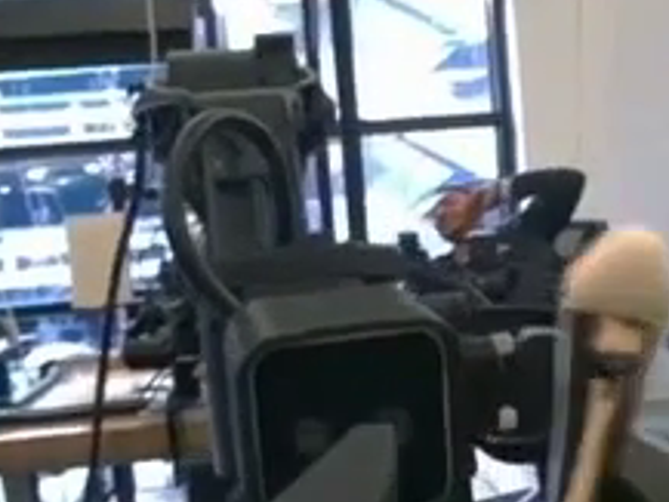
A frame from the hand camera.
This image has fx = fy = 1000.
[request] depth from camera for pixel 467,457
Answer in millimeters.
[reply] 216 mm.
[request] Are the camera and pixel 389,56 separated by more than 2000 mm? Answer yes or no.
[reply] Yes.
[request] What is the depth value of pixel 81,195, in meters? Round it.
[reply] 4.09 m.
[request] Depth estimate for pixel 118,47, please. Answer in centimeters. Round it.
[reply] 426 cm.
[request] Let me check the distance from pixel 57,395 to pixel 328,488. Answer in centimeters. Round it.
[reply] 212 cm.
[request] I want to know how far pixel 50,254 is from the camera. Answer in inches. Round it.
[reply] 158 in.
